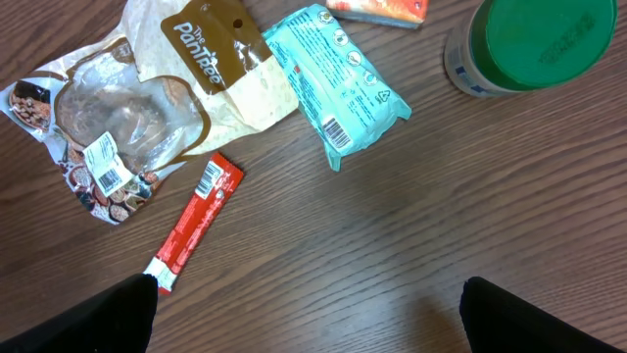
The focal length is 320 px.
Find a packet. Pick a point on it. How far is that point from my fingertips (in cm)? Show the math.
Where the fingertips would meet: at (310, 291), depth: about 9.5 cm
Packet: at (351, 107), depth: about 25.1 cm
Forward = object depth - fingertip depth = 25.1 - 9.5 = 15.6 cm
Right of the fingertips: about 3.2 cm
Down from the fingertips: about -8.8 cm
Total distance = sqrt(forward^2 + right^2 + down^2) = sqrt(15.6^2 + 3.2^2 + (-8.8)^2) = 18.2 cm
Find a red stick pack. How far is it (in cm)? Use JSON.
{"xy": [220, 180], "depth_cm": 28.9}
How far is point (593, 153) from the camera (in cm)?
25.5
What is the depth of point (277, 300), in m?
0.313
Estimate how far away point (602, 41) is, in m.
0.169
